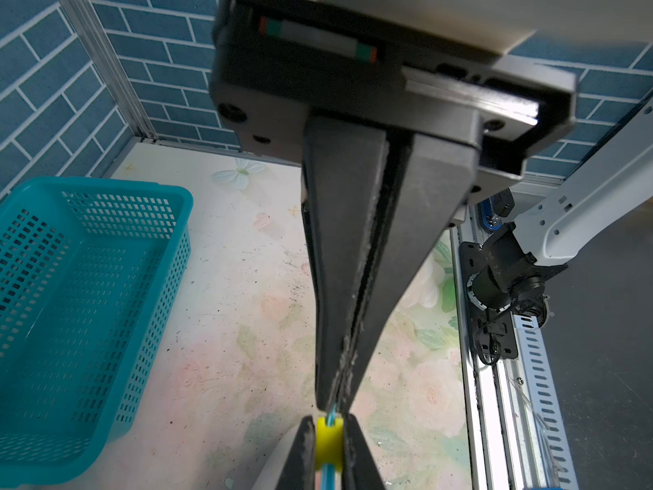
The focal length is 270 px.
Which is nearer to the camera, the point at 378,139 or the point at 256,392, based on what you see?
the point at 378,139

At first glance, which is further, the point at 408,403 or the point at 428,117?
the point at 408,403

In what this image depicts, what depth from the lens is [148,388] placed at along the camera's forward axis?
1.207 ft

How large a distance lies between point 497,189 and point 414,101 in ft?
0.161

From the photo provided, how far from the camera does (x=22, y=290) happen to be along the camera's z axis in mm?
397

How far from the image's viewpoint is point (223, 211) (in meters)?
0.544

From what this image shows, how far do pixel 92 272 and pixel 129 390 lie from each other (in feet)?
0.787

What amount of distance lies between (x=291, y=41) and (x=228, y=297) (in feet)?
1.411

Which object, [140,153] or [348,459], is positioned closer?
[348,459]

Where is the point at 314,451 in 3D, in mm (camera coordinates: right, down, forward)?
(-4, 55, 74)

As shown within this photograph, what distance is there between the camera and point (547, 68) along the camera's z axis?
7.4 cm

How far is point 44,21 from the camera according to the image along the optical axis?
0.476m

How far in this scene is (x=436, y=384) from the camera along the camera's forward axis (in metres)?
0.392

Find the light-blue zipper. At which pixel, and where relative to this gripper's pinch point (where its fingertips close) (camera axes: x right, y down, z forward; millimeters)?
(332, 413), offset (3, -6, -2)

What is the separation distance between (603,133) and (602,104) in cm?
6.5

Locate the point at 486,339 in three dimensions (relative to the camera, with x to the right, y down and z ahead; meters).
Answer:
(0.253, 0.142, 0.423)

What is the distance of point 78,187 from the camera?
42.3 centimetres

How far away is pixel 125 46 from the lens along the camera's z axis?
22.10 inches
